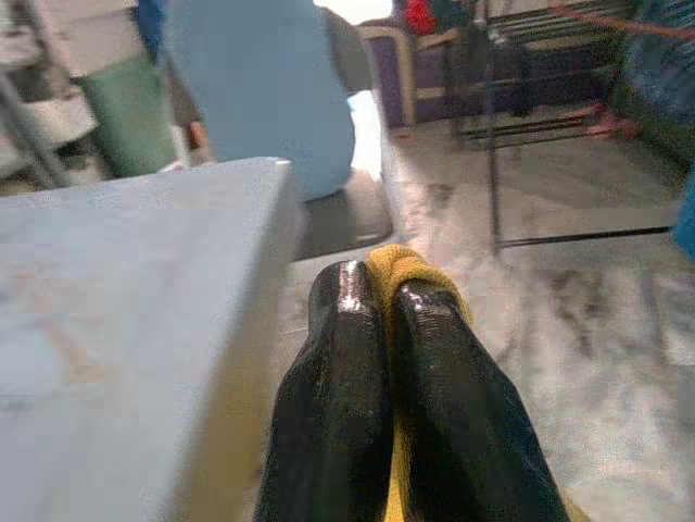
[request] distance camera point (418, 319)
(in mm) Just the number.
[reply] 72
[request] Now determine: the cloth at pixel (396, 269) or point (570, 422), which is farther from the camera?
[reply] point (570, 422)
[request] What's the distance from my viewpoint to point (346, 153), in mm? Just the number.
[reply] 873
